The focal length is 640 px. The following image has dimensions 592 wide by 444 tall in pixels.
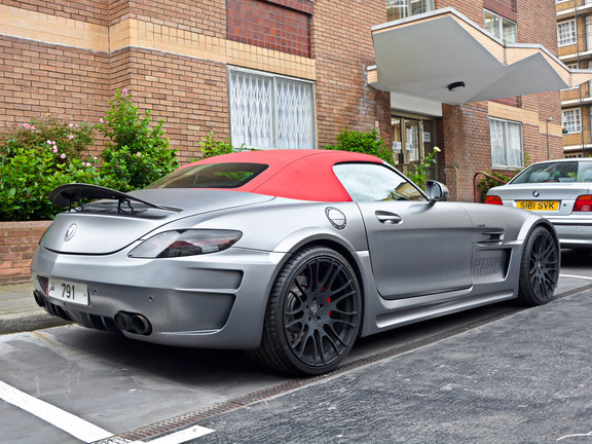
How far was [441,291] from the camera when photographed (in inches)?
182

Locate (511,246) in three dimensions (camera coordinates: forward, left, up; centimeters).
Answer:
(545, -183, -21)

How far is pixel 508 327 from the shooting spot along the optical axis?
4.88 meters

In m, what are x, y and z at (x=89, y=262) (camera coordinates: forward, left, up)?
(3.50, 1.14, -0.22)

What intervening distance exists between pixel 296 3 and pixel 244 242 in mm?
9529

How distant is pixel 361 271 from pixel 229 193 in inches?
37.5

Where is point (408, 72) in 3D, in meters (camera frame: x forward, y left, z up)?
(13.43, -2.37, 3.15)

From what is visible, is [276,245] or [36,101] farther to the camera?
[36,101]

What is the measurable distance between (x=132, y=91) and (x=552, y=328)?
6.77 meters

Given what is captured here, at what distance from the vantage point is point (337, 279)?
3.86 meters

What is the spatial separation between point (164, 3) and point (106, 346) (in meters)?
6.90

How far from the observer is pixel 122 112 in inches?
337

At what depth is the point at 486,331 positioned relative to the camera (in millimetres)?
4756

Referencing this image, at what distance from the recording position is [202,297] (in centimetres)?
329

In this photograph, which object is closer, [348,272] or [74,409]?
[74,409]

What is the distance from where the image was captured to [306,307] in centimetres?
365

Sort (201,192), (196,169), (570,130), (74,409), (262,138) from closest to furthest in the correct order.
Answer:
(74,409)
(201,192)
(196,169)
(262,138)
(570,130)

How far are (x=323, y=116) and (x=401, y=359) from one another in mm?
8931

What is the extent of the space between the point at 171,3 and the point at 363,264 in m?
7.27

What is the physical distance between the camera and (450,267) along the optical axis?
4.74 m

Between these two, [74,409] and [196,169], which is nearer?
[74,409]

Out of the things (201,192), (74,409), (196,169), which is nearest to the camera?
(74,409)

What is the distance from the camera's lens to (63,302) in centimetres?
366
